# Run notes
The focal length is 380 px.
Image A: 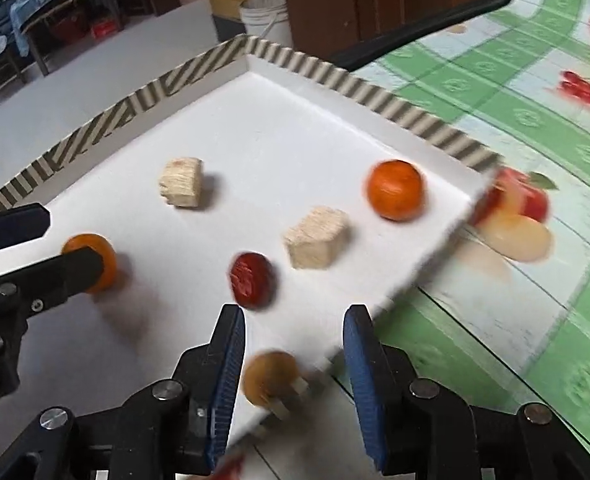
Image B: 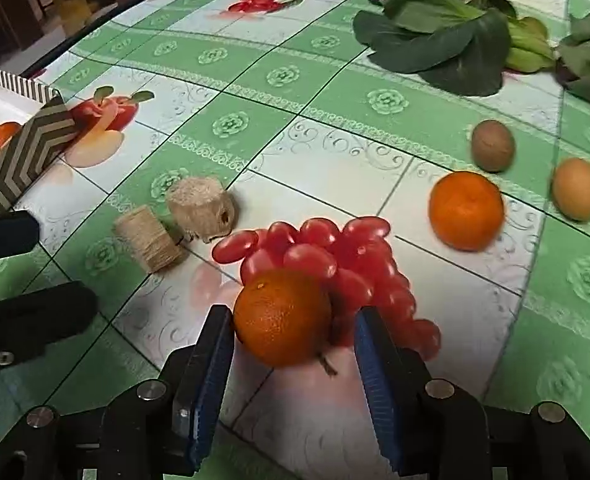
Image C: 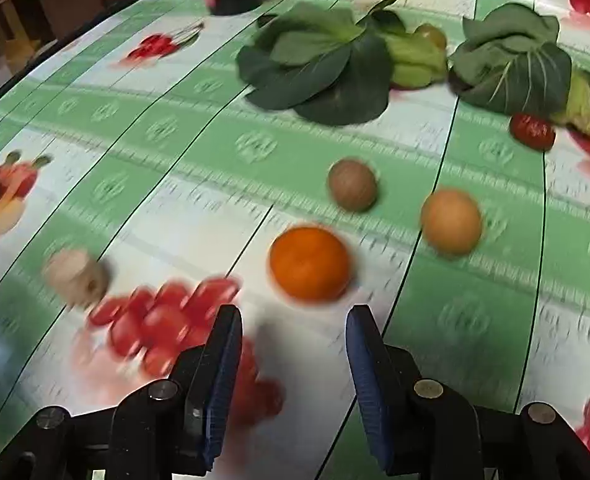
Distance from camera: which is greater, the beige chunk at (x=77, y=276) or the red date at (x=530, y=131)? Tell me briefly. The more distant is the red date.
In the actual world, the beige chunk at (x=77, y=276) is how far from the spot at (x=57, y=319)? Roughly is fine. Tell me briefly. I get 3 centimeters.
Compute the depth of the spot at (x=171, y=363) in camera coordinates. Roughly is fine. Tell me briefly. Depth: 14 centimeters.
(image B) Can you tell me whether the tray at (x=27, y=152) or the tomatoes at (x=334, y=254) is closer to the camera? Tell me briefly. The tomatoes are nearer the lens.
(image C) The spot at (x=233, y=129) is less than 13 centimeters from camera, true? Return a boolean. False
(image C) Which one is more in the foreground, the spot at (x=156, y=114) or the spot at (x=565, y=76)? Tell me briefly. The spot at (x=565, y=76), it seems.
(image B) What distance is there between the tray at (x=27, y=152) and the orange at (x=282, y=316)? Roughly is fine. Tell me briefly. I'd say 20 centimeters.
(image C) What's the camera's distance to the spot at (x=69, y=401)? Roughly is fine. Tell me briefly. Estimated at 13 centimeters.
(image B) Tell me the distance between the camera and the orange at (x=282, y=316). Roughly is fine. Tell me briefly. Maybe 11 centimeters.
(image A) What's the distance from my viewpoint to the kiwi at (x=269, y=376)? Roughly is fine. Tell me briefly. It's roughly 14 centimeters from the lens.
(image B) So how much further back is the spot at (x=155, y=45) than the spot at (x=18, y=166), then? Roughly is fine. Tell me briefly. Approximately 10 centimeters.
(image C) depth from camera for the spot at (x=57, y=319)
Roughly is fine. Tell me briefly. Estimated at 16 centimeters.
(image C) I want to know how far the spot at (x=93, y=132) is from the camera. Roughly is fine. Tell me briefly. It's 24 centimeters away.
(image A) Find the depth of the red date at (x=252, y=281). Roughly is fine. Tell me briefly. The depth is 17 centimeters.
